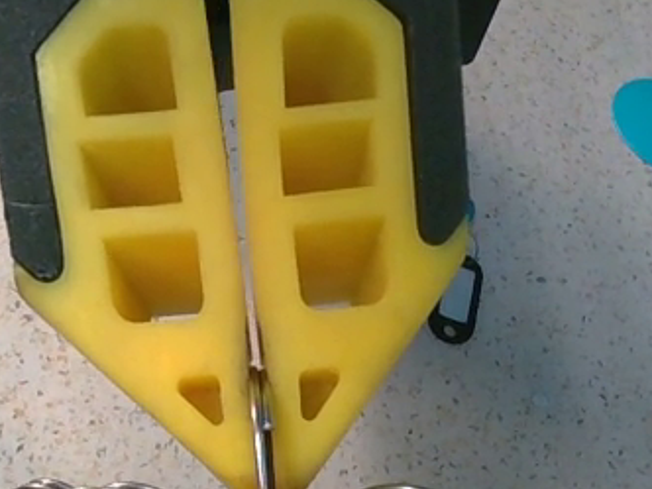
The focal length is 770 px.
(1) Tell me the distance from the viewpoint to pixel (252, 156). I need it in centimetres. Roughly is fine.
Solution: Estimated at 9 centimetres.
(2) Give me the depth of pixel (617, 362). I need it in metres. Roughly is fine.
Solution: 0.37 metres from the camera.
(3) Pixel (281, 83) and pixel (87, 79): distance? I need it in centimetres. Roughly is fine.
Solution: Estimated: 2 centimetres.
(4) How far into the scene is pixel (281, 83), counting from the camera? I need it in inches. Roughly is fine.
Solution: Depth: 3 inches.
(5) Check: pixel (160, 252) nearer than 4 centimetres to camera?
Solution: No
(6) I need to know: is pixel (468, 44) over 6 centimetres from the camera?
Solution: Yes
